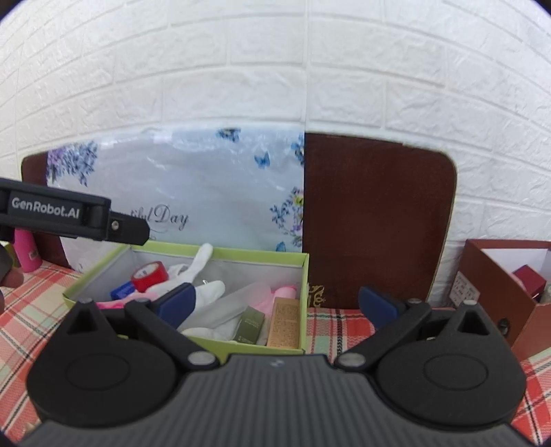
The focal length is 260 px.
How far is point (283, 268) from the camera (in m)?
0.34
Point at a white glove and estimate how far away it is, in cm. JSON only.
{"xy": [203, 258], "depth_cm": 31.8}
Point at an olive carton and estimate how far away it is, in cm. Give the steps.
Position in the image: (250, 325)
Endpoints: (239, 322), (261, 331)
Span in pixels = sqrt((261 - 239)^2 + (331 - 322)^2) = 24 px
Actual span ≈ 2.5 cm
Depth = focal length * actual span / span in pixels = 260 * 2.5 / 24 = 27.1 cm
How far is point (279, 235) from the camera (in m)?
0.34
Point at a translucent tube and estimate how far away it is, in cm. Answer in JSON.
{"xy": [238, 303], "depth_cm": 29.7}
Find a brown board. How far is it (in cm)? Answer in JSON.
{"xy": [375, 220], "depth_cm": 31.6}
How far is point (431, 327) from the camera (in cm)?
7.4
